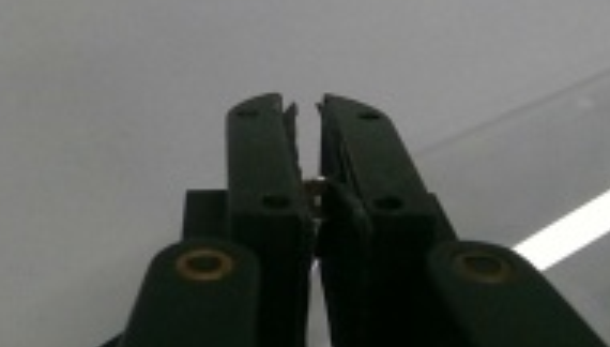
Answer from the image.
What is the true 3D distance from the point at (94,181) to the point at (444,43)? Give it in millimeters. No need to be exact.
87
What is the true 3D distance from the point at (242,40) to the point at (4,155)? Give it in millimeters. No need to be exact.
59
What is the true 3D distance from the point at (508,184) to the point at (284,72)? Give it in millimeters. No need to be exact.
56
How far away does the point at (30,271) sit from the point where this was shot? Give it in millimeters. No need to be exact.
140
I'd like the distance from the camera to the point at (284,72). Give it in millimeters. No need to be exact.
159
What distance is the point at (508,184) from the camera at? Give it in millimeters. No need to be exact.
163
